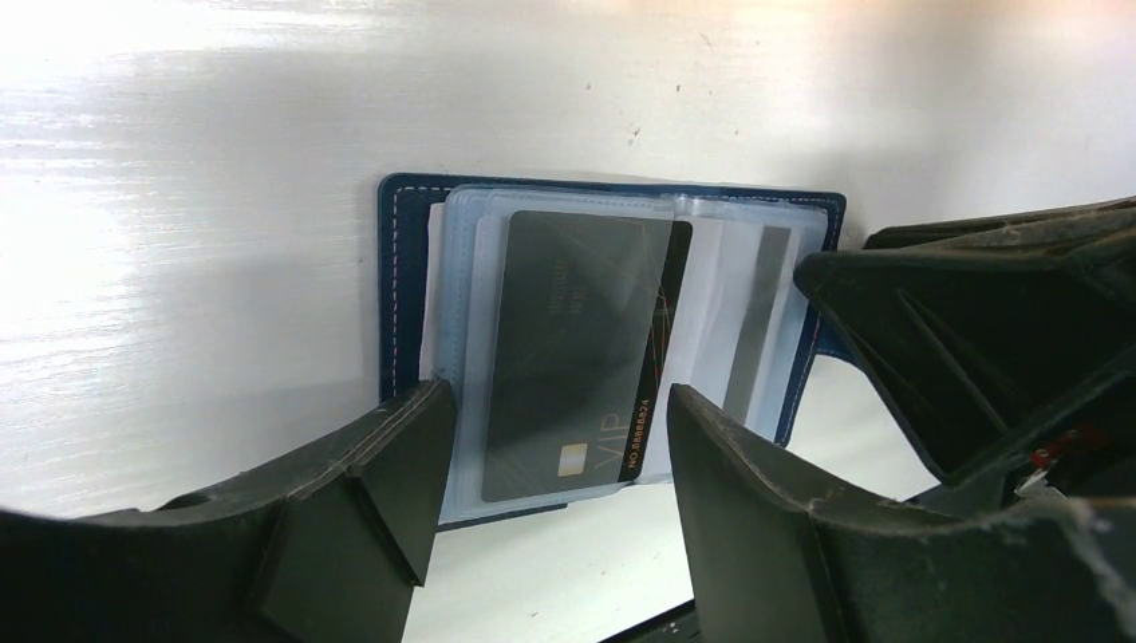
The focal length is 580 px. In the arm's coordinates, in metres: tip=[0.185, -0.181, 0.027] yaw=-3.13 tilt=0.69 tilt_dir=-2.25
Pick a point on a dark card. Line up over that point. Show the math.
Dark card: pixel (594, 267)
Spot straight below the gripper: (530, 366)
Error right in the picture: about 0.020 m
Error up in the picture: about 0.027 m
Picture right, in the arm's axes = (cos(yaw), sin(yaw)) = (cos(-3.13), sin(-3.13)) = (-1.000, -0.012)
Picture up, in the arm's axes = (-sin(yaw), cos(yaw)) = (0.012, -1.000)
Move = error right * picture right + error up * picture up = 0.020 * (-1.000, -0.012) + 0.027 * (0.012, -1.000) = (-0.020, -0.027) m
New position = tip + move = (0.185, -0.181) + (-0.020, -0.027) = (0.165, -0.208) m
Length of the move = sqrt((-0.020)^2 + (-0.027)^2) = 0.034 m
Lined up to begin with (within 0.02 m)? 0.034 >= 0.02, so no
